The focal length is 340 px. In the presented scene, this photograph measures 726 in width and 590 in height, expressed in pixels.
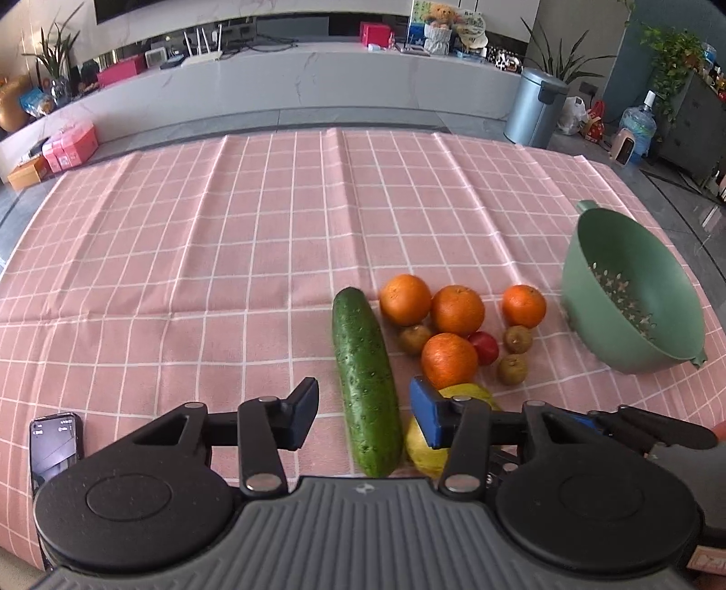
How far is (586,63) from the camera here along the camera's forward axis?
4.691 feet

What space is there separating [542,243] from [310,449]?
34.8cm

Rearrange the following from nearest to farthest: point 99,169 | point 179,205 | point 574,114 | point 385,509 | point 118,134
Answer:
1. point 385,509
2. point 179,205
3. point 99,169
4. point 118,134
5. point 574,114

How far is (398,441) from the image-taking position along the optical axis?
0.676 feet

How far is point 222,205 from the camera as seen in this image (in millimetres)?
366

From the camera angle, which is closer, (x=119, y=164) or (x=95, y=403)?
(x=95, y=403)

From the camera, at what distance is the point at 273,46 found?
4.159 feet

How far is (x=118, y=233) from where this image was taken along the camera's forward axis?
13.07 inches

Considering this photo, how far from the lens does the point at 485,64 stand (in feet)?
4.476

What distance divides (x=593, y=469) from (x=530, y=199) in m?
0.458

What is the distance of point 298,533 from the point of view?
0.155 feet

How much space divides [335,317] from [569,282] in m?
0.220

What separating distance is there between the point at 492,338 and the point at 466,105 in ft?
5.630

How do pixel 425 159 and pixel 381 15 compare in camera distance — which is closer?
pixel 425 159

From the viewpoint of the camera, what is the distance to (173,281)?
0.296 meters

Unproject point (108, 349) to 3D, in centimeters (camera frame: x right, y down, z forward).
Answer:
(-23.8, 4.2, 24.5)

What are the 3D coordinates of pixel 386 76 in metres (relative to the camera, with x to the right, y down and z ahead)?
(0.107, -1.099, 1.358)

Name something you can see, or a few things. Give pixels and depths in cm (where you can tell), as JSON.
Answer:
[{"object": "green colander", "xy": [628, 291], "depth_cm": 33.6}, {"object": "green cucumber", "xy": [365, 376], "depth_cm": 22.4}, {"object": "phone", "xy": [55, 446]}, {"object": "red tomato", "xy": [483, 347], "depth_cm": 26.1}]
